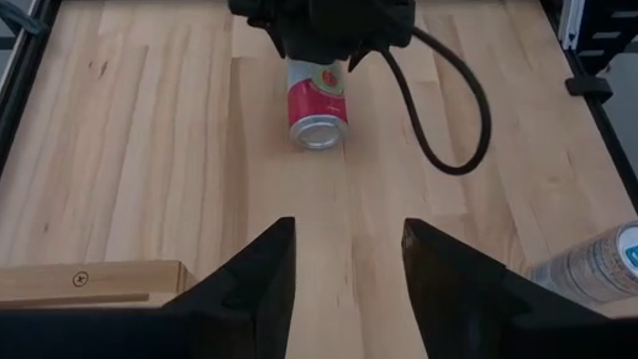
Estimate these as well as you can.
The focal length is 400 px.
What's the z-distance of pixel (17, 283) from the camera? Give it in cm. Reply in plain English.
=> Looking through the camera, pixel (17, 283) is about 23.2 centimetres away.
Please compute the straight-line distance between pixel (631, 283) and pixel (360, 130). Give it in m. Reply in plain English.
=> Pixel (631, 283) and pixel (360, 130) sit about 0.300 metres from each other.
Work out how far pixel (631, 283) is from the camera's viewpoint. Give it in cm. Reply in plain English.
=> Relative to the camera, pixel (631, 283) sits at a depth of 29.7 centimetres.
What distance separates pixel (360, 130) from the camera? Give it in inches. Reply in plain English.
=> The depth of pixel (360, 130) is 19.3 inches.
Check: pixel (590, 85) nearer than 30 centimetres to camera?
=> No
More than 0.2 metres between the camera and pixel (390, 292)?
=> Yes
